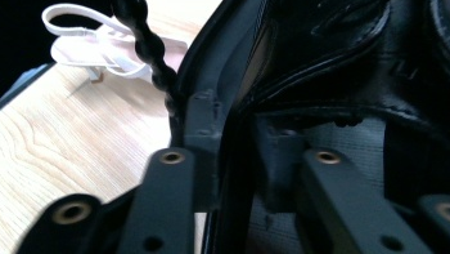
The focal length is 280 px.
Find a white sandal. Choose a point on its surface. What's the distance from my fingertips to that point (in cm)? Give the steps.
Where the fingertips would meet: pixel (232, 115), depth ≈ 11.2 cm
White sandal: pixel (91, 49), depth ≈ 33.5 cm
Ahead = object depth - fingertip depth = 33.5 - 11.2 = 22.3 cm
Right of the fingertips ≈ -15.1 cm
Down from the fingertips ≈ -6.6 cm
Straight-line distance = sqrt(ahead^2 + right^2 + down^2) = sqrt(22.3^2 + (-15.1)^2 + (-6.6)^2) = 27.7 cm
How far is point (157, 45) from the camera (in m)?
0.154
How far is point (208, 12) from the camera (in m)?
0.433
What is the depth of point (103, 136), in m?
0.339
